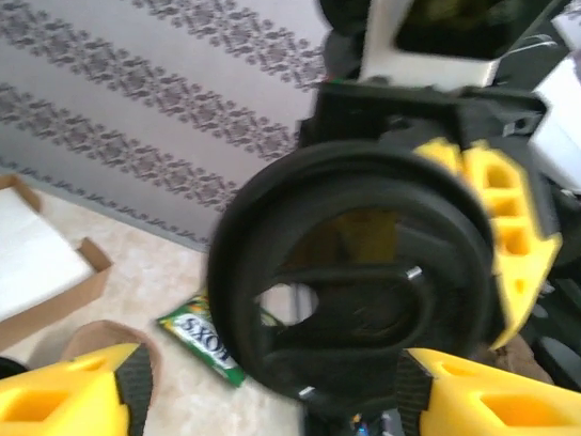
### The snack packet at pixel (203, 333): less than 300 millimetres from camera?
No.

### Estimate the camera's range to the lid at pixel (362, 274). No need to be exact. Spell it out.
One hundred fourteen millimetres.

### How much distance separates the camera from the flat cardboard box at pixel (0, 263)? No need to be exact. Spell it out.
Four hundred seventy-two millimetres.

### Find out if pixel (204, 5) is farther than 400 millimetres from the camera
Yes.

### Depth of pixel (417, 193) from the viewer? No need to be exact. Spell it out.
One hundred nine millimetres.

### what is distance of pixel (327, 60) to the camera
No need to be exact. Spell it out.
Two hundred fifty millimetres.

